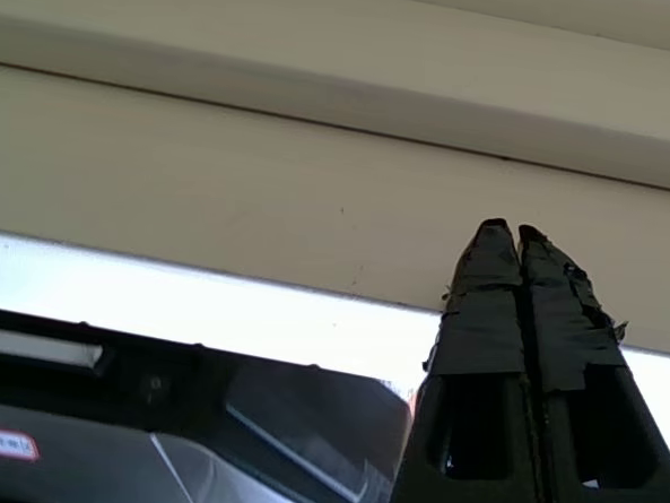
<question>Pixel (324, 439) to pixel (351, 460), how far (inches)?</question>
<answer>about 1.1 in</answer>
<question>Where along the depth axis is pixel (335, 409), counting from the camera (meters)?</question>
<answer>about 0.485 m</answer>
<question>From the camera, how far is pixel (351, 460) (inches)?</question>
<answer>about 18.6 in</answer>
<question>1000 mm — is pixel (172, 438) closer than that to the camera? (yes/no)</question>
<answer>yes</answer>
